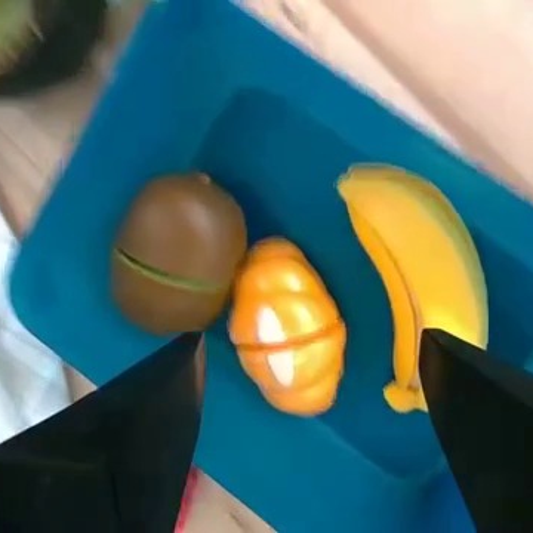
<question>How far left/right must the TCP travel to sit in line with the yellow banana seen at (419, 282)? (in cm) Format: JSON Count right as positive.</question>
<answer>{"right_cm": 4.0}</answer>
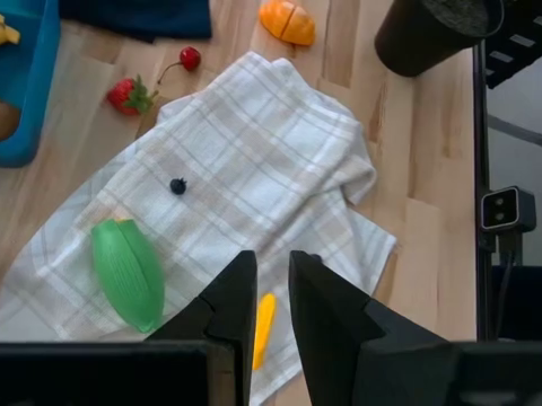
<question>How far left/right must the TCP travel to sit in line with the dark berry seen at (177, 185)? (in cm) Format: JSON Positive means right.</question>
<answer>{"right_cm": -7.1}</answer>
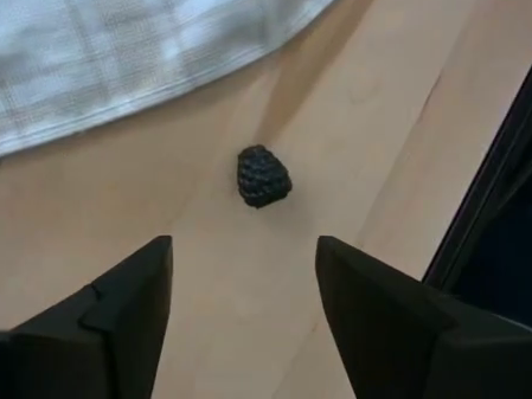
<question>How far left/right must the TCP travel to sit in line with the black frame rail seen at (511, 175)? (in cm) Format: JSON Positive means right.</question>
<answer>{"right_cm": 15.8}</answer>
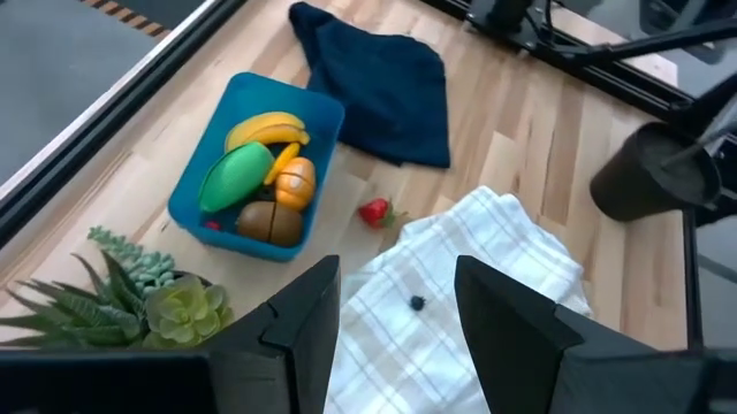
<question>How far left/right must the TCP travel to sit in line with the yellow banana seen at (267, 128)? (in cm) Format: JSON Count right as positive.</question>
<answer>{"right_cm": -12.8}</answer>
